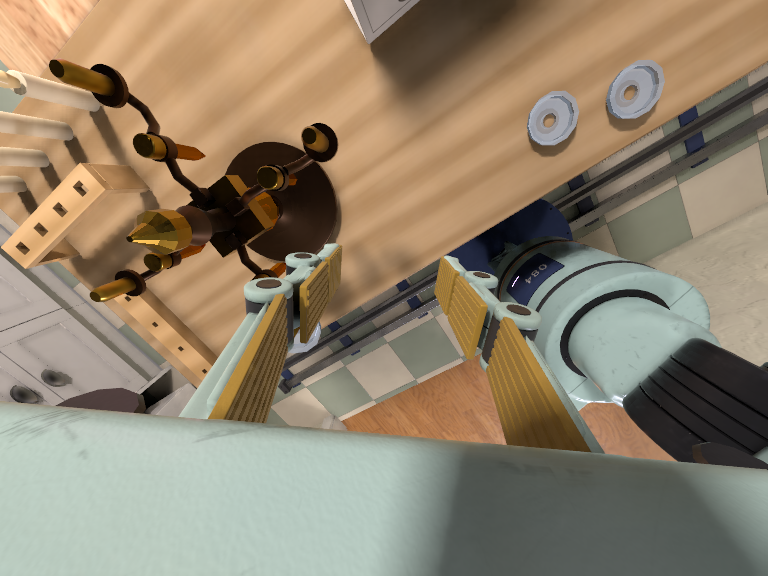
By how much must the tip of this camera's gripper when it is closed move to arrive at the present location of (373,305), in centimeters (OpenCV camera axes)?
(-6.0, 10.0, 126.2)

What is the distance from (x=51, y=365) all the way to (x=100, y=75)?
1.74m

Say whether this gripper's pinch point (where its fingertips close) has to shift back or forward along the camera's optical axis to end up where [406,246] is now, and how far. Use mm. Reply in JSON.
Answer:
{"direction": "forward", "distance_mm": 205}

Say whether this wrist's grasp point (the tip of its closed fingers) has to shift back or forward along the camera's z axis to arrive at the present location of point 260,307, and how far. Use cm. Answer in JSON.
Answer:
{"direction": "back", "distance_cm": 8.2}

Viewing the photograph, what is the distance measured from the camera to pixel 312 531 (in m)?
0.02

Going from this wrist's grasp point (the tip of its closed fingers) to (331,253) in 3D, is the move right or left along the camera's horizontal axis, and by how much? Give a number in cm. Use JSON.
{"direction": "left", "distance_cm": 4.0}

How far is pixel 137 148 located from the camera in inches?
8.47

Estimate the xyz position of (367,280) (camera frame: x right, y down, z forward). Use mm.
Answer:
(-26, -12, 427)

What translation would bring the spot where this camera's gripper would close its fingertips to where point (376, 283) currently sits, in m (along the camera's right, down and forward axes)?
(-0.016, -0.001, 0.229)

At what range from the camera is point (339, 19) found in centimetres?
31.2

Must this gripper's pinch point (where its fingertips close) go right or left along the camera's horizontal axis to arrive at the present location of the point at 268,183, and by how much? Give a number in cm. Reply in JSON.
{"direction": "left", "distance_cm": 9.7}

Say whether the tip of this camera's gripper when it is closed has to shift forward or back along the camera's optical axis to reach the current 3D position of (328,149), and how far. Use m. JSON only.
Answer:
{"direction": "forward", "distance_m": 0.020}

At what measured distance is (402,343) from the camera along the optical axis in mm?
1542

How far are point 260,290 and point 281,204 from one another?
0.27m

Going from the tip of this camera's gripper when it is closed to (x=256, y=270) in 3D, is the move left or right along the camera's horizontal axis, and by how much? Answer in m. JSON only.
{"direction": "left", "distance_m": 0.126}

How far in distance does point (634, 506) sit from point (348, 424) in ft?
6.49

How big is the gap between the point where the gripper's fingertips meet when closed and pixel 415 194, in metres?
0.22

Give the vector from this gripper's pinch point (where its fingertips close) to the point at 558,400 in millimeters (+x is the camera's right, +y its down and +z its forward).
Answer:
(44, 37, -125)

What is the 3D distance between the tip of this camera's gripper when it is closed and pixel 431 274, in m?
1.18

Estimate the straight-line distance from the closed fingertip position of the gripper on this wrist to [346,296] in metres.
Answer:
0.25
